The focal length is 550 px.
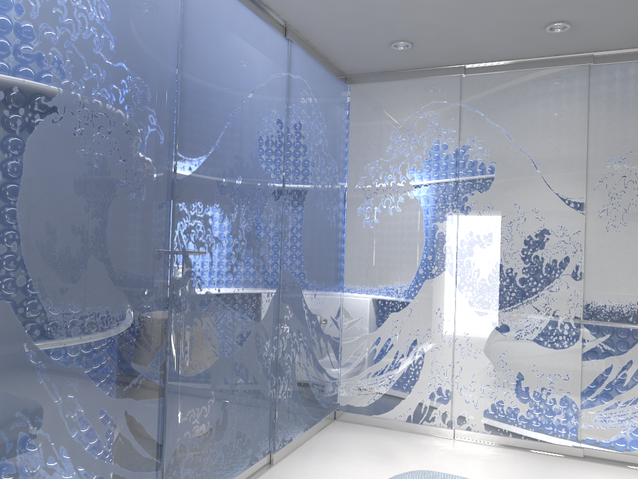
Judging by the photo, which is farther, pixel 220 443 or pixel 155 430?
pixel 220 443

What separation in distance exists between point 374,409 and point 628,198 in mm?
2354

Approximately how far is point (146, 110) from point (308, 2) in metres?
1.30

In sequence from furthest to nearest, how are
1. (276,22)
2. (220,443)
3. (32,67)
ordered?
(276,22)
(220,443)
(32,67)

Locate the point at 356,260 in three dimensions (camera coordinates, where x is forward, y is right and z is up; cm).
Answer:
(437, 29, -16)

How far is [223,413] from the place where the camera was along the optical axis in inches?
116

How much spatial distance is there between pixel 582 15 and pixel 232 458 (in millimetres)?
3198

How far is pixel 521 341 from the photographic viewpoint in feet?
12.8

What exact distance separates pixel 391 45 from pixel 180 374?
2.51 metres

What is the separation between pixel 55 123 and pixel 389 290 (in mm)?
2855

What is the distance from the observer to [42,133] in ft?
6.20

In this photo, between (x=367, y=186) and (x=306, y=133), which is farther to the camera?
(x=367, y=186)

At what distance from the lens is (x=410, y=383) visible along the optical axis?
4.16 metres

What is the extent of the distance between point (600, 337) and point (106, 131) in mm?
3324

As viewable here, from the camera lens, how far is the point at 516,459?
3.67m

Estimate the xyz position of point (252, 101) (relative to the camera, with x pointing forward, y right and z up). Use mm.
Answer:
(3140, -377, 781)

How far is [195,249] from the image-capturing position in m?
2.67

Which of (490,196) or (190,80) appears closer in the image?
(190,80)

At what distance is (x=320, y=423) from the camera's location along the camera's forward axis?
4.12 meters

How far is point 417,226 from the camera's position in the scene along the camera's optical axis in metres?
4.18

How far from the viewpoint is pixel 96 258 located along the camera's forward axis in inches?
83.7

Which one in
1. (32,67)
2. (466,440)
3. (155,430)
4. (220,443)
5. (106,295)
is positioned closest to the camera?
(32,67)

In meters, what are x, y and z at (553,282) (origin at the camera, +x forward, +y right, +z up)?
(3.82, 1.62, -0.30)
